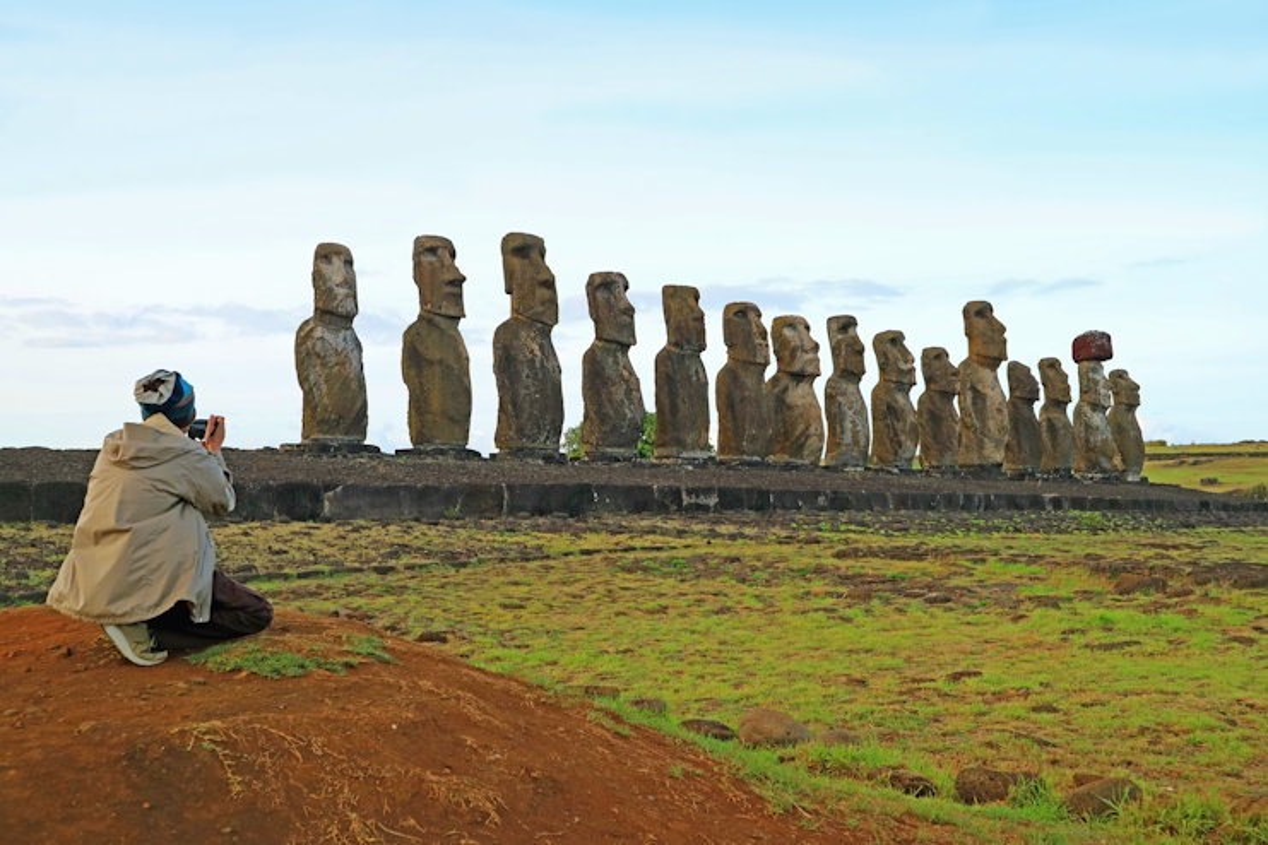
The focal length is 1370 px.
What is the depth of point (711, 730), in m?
5.516
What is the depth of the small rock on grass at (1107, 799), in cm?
480.9
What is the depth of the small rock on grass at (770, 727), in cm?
553.1
